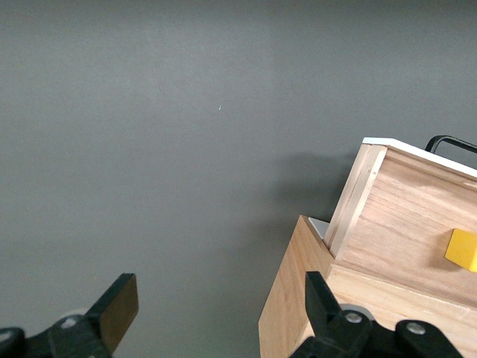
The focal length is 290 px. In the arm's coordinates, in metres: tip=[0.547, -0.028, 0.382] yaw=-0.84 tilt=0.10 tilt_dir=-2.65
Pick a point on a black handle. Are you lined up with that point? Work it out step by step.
Black handle: at (431, 147)
Where the gripper would land: (240, 177)
Error right in the picture ≈ 0.266 m
Error up in the picture ≈ 0.061 m
Picture right, in the arm's axes = (cos(yaw), sin(yaw)) = (cos(-0.84), sin(-0.84)) = (0.667, -0.745)
Picture up, in the arm's axes = (-sin(yaw), cos(yaw)) = (0.745, 0.667)
Move = error right × picture right + error up × picture up = 0.266 × (0.667, -0.745) + 0.061 × (0.745, 0.667) = (0.223, -0.157) m
Goal = tip + move = (0.547, -0.028) + (0.223, -0.157) = (0.770, -0.185) m
Distance to move = √(0.223² + (-0.157)²) = 0.273 m
Lined up (within 0.02 m)? 0.273 ≥ 0.02, so no
